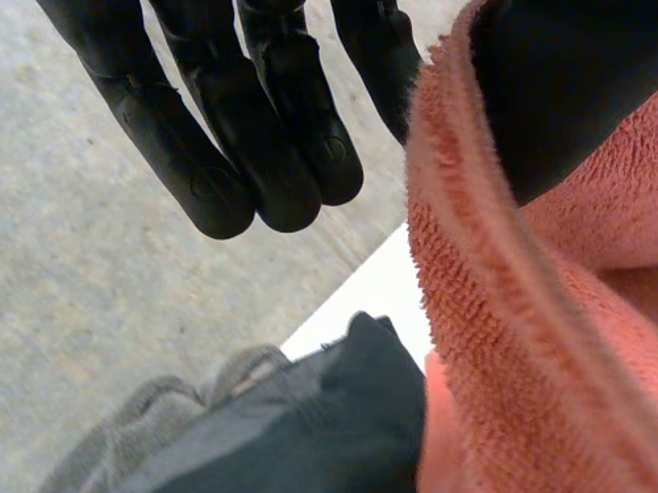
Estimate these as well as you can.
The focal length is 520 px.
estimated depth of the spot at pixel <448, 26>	27.1 in
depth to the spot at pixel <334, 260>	25.9 in
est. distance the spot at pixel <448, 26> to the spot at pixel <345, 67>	6.5 in
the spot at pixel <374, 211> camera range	26.5 in
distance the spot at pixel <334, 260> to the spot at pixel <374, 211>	3.3 in
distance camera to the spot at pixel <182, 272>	23.4 in
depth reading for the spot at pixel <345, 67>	25.3 in
